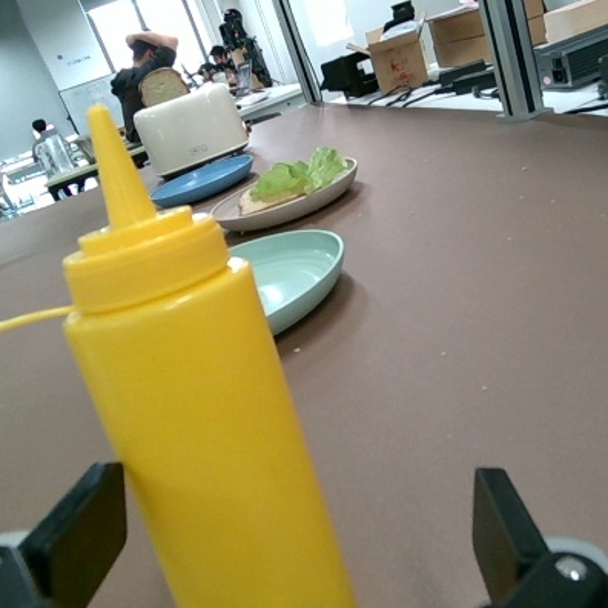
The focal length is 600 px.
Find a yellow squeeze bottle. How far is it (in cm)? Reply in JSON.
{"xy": [165, 329], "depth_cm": 12.1}
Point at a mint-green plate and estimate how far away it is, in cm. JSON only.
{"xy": [298, 261], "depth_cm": 52.2}
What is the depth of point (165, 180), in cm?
139.8
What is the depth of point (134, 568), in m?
0.255
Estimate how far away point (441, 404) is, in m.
0.291
